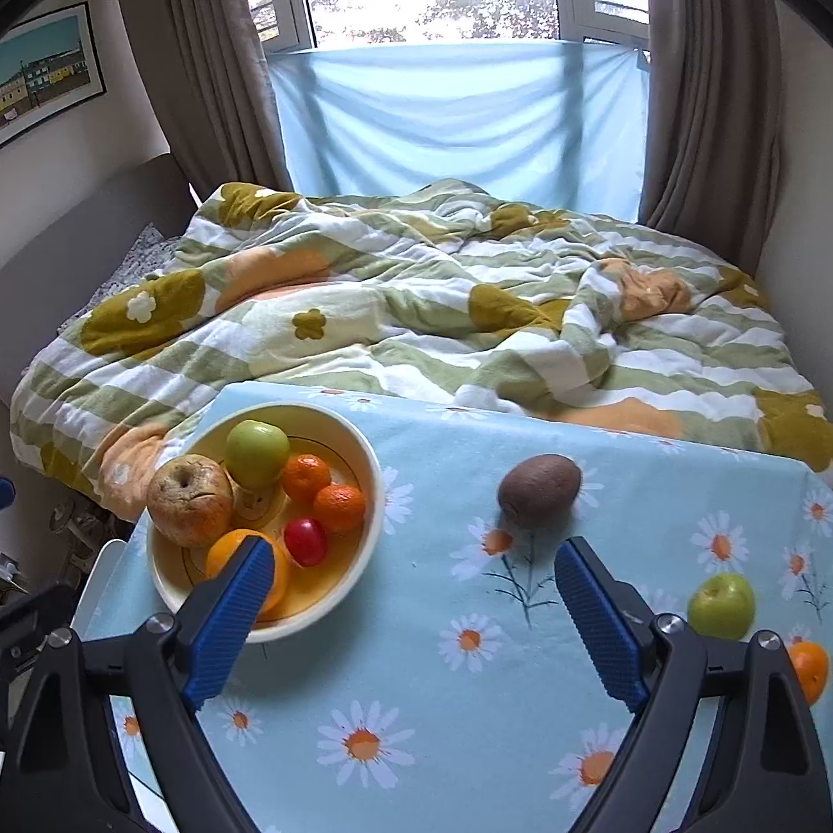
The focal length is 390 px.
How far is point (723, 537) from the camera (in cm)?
24.1
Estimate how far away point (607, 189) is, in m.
1.083
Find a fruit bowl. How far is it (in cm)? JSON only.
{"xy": [319, 432], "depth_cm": 32.7}
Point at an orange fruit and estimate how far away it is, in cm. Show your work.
Location: (340, 504)
Endpoints: (312, 509), (365, 509)
Apparent size = 365 - 312 = 53 px
Real size ~ 3.8 cm
Distance = focal length * real size / apparent size = 390 * 3.8 / 53 = 28.0 cm
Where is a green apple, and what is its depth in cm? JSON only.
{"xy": [255, 446], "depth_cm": 28.4}
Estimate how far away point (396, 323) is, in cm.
70.8
